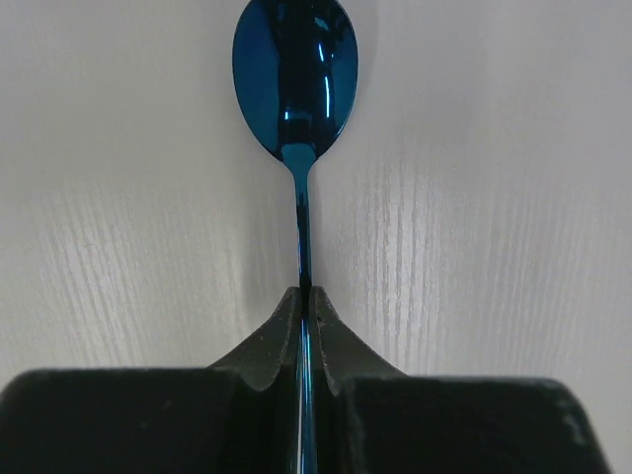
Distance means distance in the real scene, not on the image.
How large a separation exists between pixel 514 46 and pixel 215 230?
0.422 ft

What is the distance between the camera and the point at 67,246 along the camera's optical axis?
0.490 ft

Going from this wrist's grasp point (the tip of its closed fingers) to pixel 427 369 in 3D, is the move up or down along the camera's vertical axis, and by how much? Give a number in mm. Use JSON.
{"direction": "down", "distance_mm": 38}

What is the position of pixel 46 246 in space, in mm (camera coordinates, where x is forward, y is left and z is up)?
(149, 105, -4)

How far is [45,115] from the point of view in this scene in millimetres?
137

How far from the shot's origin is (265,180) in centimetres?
14.7

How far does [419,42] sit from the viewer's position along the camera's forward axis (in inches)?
5.39

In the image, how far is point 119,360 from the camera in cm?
16.4

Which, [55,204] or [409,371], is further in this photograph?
[409,371]

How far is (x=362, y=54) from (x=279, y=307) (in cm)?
9.2

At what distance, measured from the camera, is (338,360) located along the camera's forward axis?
0.264ft

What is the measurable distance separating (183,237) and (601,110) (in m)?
0.167

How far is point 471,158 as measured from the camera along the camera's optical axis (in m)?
0.148

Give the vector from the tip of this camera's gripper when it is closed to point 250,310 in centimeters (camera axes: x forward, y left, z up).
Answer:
(1.1, 2.4, -1.0)

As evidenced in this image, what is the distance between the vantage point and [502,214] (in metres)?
0.154

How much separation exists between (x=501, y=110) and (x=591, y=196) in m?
0.052

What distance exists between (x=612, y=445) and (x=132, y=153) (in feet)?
0.819

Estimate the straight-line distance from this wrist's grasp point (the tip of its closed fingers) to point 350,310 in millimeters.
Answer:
24

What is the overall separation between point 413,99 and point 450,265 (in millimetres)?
67

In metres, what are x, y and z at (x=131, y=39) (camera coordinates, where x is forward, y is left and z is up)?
(0.132, 0.064, 0.067)

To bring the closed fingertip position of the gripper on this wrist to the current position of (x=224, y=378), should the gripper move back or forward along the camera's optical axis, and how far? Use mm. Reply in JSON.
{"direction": "back", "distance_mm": 115}

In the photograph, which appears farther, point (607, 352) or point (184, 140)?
point (607, 352)

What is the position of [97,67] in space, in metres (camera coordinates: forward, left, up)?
(0.134, 0.077, 0.059)

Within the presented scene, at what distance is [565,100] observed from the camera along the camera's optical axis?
0.144m
